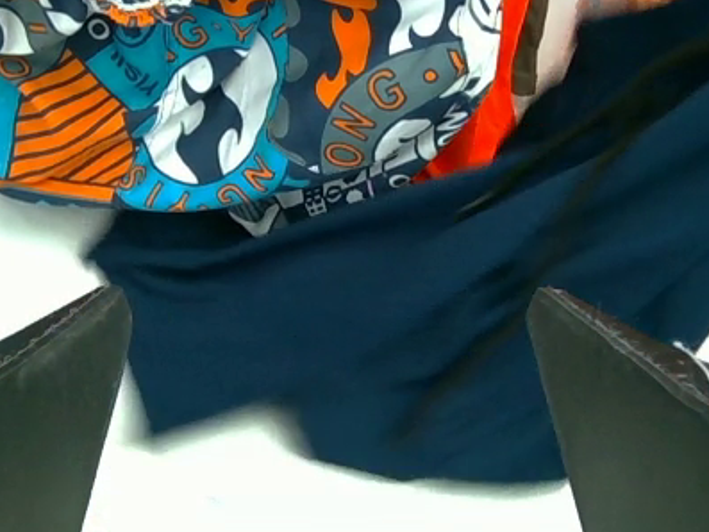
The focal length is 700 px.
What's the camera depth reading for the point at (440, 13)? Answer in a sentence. It's roughly 300 mm from the lens.
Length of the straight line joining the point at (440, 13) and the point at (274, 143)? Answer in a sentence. The distance is about 121 mm.
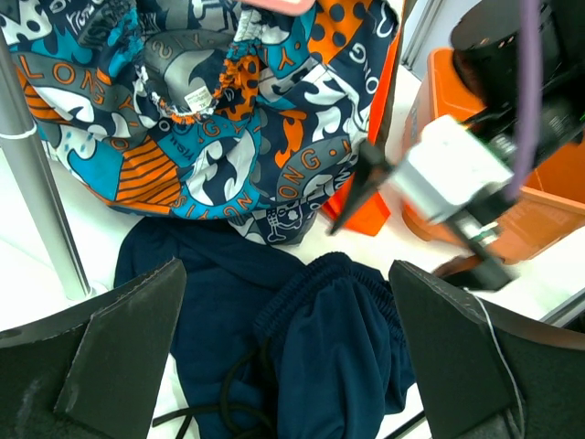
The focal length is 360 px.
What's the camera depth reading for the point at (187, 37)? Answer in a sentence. It's roughly 340 mm from the lens.
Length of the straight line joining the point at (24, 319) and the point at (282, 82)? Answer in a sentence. The distance is about 380 mm.
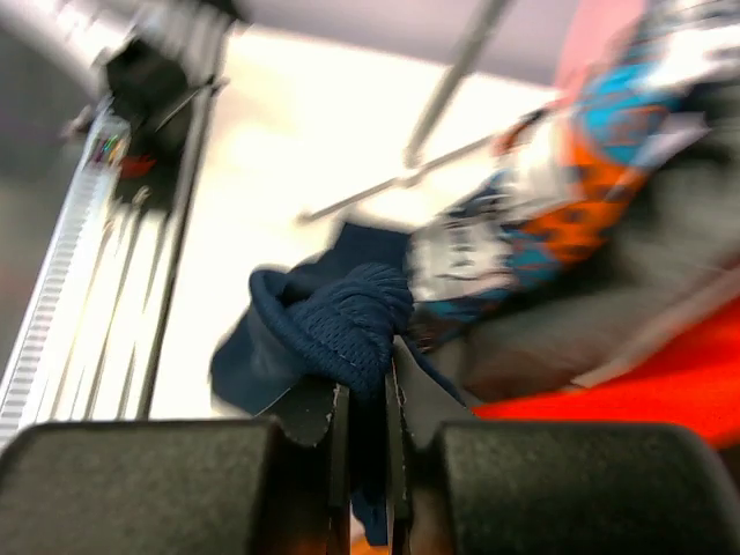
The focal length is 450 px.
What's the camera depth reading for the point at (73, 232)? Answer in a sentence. It's roughly 534 mm from the lens.
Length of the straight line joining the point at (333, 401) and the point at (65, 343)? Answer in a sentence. The distance is about 510 mm.
